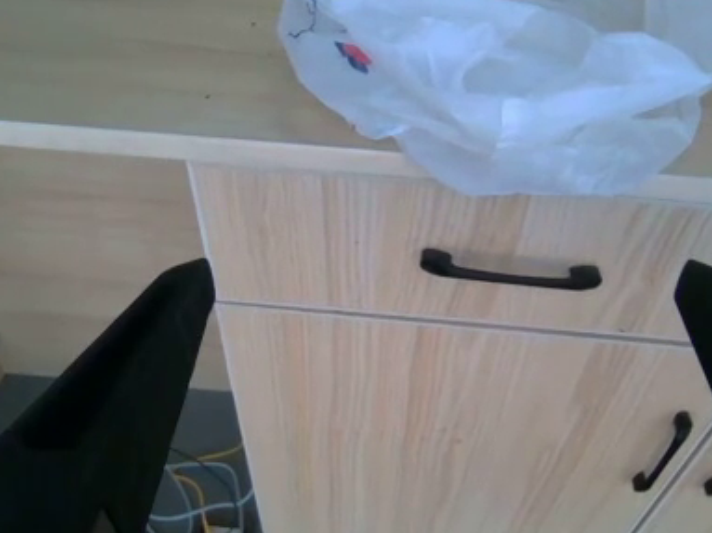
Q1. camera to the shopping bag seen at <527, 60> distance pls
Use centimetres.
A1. ~30.7 centimetres.

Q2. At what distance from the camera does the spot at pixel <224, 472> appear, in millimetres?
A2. ~1164 millimetres.

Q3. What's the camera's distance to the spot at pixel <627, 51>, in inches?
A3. ~12.0 inches.

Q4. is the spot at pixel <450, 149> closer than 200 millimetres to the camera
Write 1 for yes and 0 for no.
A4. 0

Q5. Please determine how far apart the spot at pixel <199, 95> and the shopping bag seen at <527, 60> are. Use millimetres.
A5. ~233 millimetres.

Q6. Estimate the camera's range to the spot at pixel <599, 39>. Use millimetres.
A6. ~305 millimetres.

